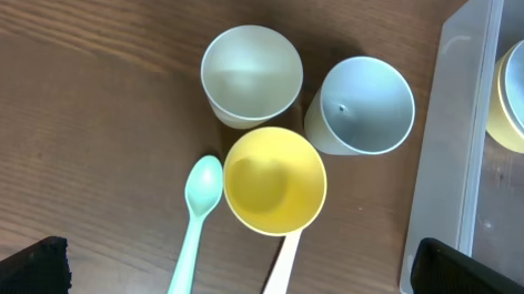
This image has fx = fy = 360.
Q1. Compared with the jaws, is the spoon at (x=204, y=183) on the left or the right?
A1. left

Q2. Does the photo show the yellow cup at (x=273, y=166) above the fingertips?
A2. yes

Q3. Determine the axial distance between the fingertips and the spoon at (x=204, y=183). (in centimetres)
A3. 20.2

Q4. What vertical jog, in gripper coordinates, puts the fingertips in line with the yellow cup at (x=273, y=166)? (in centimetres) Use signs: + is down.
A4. 10.6

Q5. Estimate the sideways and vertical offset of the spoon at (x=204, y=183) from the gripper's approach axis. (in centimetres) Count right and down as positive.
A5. [-2.7, 11.5]

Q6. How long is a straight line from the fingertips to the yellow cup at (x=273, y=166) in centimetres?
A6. 24.2

